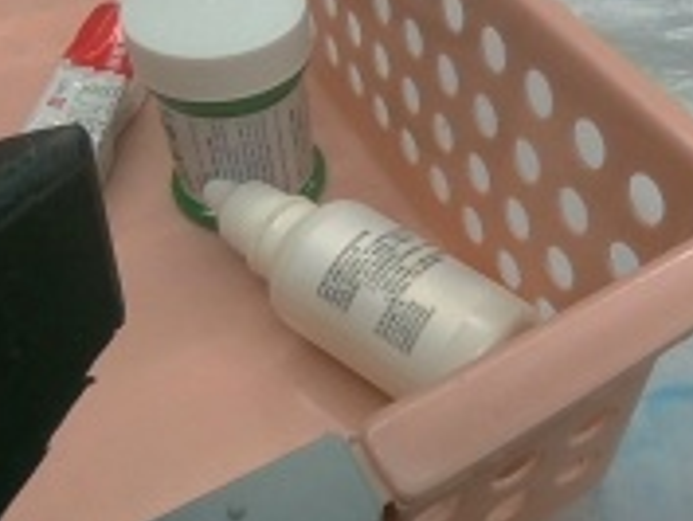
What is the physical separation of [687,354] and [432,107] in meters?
0.08

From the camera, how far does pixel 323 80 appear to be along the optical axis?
0.25 metres

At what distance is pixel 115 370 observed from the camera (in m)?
0.20

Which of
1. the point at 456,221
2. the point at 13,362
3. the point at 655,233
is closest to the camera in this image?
the point at 13,362

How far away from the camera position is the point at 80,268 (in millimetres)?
86

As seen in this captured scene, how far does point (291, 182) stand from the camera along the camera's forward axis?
0.21m

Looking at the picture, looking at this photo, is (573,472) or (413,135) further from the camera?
(413,135)

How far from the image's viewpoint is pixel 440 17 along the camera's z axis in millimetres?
169

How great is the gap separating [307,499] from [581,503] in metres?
0.10

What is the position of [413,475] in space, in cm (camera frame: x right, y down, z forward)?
(0.7, 2.2, 8.7)

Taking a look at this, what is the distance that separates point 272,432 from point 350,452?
9.7cm

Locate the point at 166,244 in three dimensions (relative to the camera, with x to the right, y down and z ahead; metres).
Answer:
(-0.043, -0.004, 0.220)

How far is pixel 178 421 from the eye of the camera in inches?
7.40

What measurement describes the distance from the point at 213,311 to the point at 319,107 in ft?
0.24

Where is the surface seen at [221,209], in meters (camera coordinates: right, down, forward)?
(-0.028, -0.012, 0.203)

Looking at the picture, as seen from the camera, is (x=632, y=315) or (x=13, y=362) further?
(x=632, y=315)

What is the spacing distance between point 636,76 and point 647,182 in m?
0.02

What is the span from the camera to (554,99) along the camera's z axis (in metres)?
0.14

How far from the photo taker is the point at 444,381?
3.69 inches

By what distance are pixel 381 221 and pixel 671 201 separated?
0.234 ft

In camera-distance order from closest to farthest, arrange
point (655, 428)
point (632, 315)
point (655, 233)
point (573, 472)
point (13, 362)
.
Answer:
point (13, 362), point (632, 315), point (655, 233), point (573, 472), point (655, 428)

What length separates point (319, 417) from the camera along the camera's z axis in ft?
0.61

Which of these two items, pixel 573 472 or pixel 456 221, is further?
pixel 456 221
